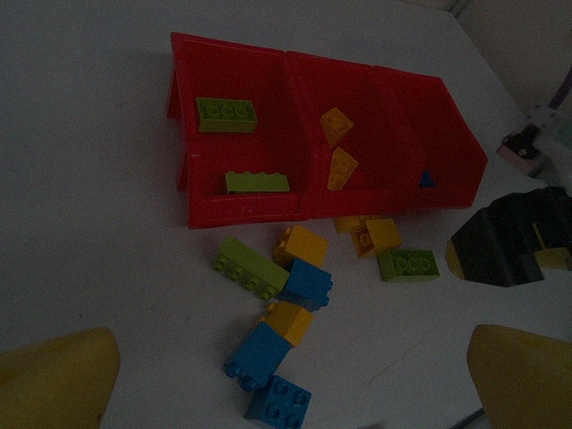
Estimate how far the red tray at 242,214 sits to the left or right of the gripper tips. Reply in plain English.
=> The lateral move that lines the hand up with the red tray at 242,214 is 0.042 metres to the left.
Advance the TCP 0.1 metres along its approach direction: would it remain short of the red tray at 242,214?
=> Yes.
